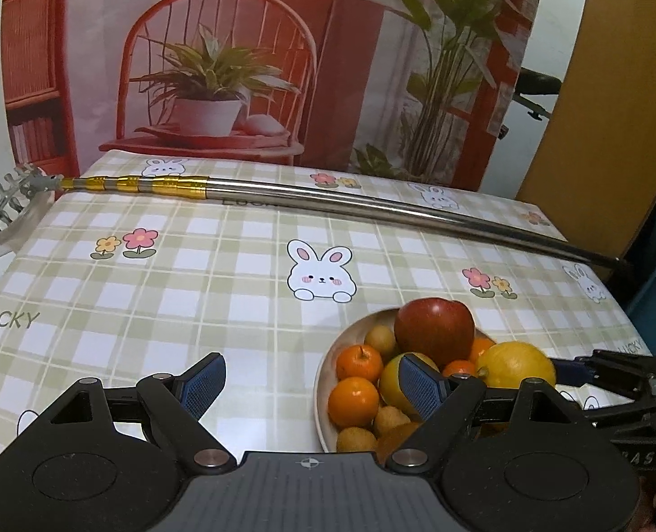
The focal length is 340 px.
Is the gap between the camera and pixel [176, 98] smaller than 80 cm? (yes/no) Yes.
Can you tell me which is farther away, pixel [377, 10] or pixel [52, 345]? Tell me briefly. It would be pixel [377, 10].
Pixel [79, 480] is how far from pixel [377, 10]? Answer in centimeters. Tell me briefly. It comes to 76.8 cm.
